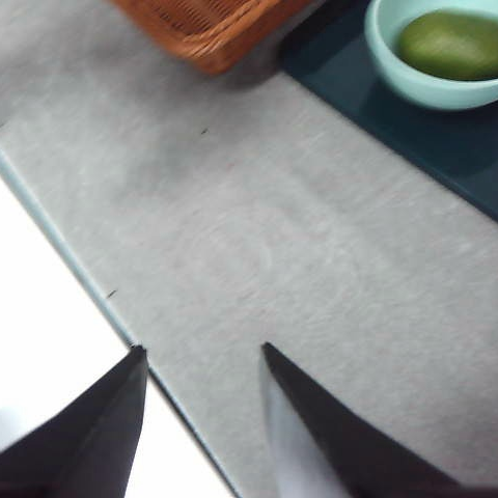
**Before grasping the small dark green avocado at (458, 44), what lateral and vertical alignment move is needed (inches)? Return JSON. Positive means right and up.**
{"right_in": 7, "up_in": 3}

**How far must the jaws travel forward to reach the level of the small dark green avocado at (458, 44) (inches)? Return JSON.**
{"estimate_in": 9}

